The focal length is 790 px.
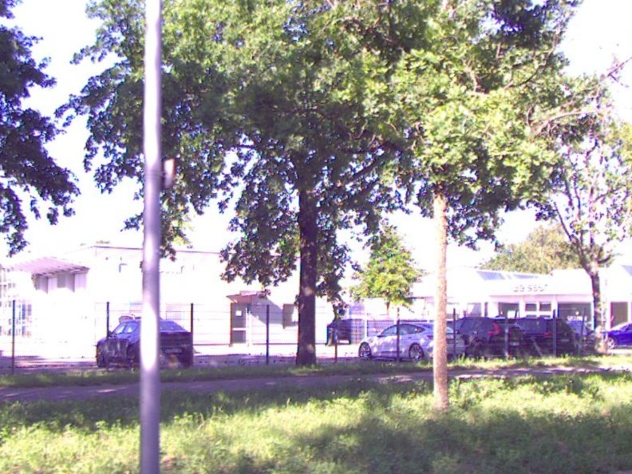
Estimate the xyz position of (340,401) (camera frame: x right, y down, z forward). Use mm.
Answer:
(321, 2201, 10854)

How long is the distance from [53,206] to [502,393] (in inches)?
405

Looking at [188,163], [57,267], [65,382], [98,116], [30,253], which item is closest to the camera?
[65,382]

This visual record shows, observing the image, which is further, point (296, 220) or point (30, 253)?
point (30, 253)

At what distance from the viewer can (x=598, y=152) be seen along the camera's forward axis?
1102 inches

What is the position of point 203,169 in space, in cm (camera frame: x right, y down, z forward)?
(-296, -169, 2056)

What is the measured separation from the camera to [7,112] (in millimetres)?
14780

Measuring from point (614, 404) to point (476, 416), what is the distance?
2796 millimetres

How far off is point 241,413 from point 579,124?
575 centimetres

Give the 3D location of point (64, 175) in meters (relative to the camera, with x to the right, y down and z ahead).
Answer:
(-5.19, -1.24, 15.85)

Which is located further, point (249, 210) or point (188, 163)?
point (188, 163)

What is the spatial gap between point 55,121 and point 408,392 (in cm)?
869

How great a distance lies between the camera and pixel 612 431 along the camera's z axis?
28.5ft

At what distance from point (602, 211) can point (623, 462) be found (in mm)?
20952

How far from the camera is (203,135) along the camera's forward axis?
18.2m

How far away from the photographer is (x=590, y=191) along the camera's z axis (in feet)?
94.8

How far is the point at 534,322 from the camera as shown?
30102 millimetres

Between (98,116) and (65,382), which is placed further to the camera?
(98,116)

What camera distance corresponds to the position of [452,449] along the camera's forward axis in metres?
7.73

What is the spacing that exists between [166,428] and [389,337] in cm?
2166

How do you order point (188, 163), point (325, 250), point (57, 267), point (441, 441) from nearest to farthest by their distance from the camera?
point (441, 441) < point (188, 163) < point (325, 250) < point (57, 267)

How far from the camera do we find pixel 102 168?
18528 millimetres

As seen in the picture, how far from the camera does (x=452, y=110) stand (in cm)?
890
